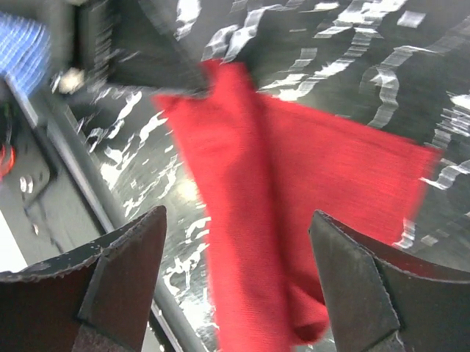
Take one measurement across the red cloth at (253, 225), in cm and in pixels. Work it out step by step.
Real span ≈ 16.7 cm
Endpoints: (216, 311), (306, 107)
Apparent span = sqrt((306 - 216)^2 + (311 - 107)^2) = 223 px
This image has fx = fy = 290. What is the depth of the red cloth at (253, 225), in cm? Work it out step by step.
Depth = focal length * real span / apparent span = 290 * 16.7 / 223 = 21.7 cm
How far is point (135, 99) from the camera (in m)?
0.282
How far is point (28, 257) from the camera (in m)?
0.339
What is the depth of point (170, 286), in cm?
27.4
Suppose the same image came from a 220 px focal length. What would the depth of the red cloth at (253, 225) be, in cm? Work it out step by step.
Depth = focal length * real span / apparent span = 220 * 16.7 / 223 = 16.5 cm
